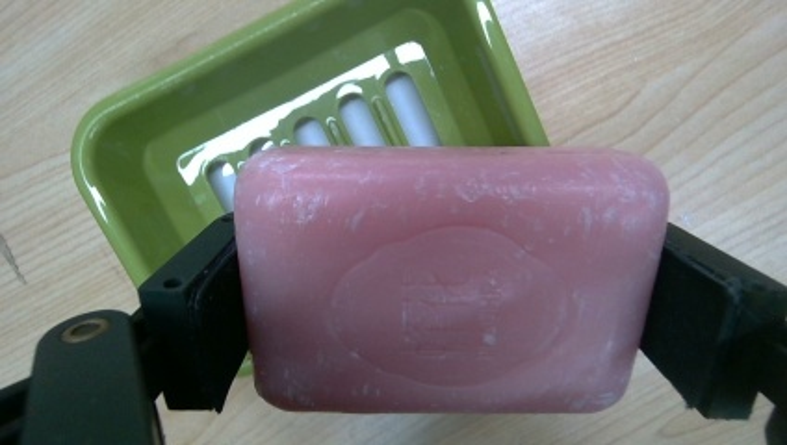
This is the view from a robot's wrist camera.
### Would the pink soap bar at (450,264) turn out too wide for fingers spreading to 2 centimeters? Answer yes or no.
Yes.

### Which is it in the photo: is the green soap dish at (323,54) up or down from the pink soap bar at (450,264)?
Up.

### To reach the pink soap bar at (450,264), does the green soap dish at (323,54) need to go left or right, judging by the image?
Right.

